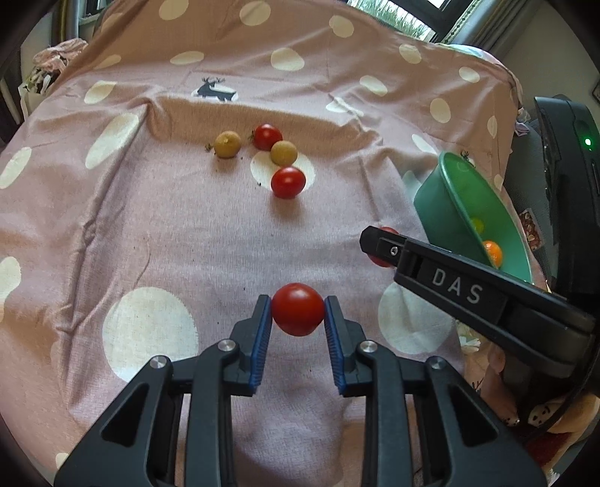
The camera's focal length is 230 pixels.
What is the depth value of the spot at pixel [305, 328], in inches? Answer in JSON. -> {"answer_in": 4.2}
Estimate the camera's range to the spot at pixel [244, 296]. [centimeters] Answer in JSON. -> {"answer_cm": 14.8}
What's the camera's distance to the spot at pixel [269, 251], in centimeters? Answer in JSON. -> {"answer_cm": 17.1}
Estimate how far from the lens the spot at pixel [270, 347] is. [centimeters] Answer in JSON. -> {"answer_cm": 13.7}
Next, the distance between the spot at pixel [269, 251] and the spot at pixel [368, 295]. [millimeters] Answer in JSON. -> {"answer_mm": 86}
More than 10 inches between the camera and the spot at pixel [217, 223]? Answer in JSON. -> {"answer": false}
